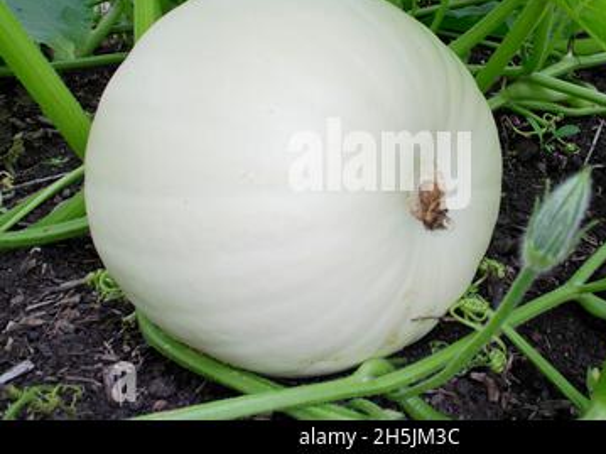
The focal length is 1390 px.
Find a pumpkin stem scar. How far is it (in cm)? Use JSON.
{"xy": [431, 206], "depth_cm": 85.7}
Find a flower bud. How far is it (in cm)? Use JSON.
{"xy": [557, 225], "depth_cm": 68.5}
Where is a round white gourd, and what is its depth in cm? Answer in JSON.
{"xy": [242, 194], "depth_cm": 82.1}
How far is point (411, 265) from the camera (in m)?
0.864
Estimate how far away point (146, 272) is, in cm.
85.1
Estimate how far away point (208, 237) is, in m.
0.826
